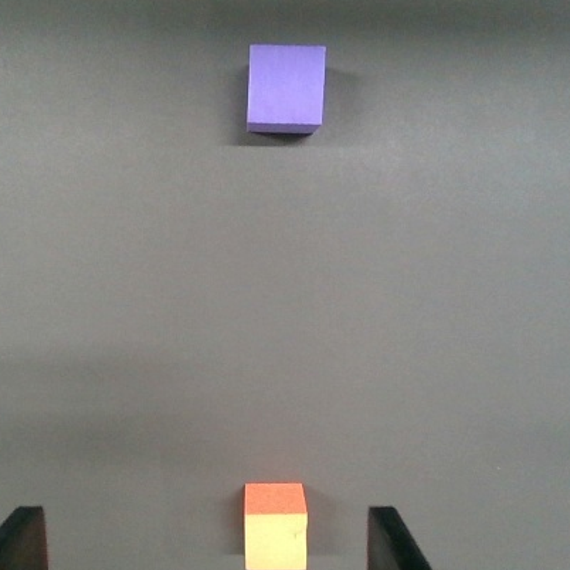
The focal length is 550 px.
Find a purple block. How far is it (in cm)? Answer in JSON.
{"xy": [287, 81], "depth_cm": 44.5}
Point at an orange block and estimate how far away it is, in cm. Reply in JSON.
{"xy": [274, 506], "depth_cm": 54.4}
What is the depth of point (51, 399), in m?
0.571
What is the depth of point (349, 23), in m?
0.485
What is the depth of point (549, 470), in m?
0.572
